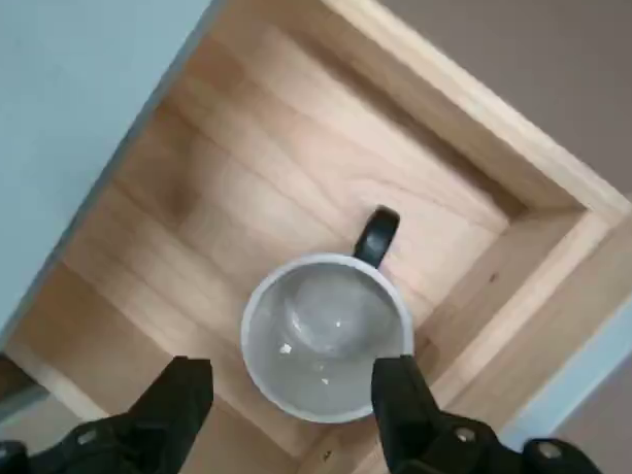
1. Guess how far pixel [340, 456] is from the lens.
0.257 m.
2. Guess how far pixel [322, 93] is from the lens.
0.287 m.
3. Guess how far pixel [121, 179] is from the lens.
0.313 m.
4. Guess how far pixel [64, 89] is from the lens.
0.157 m.
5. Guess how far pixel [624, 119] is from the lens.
0.295 m.
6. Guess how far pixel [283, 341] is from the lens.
0.269 m.
